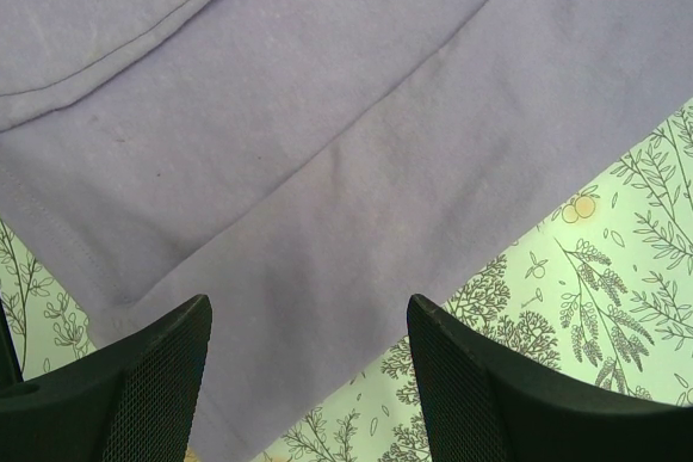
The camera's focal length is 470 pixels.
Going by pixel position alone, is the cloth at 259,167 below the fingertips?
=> no
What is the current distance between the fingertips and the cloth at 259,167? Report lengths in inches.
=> 3.5 in
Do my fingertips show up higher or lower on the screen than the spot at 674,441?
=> higher
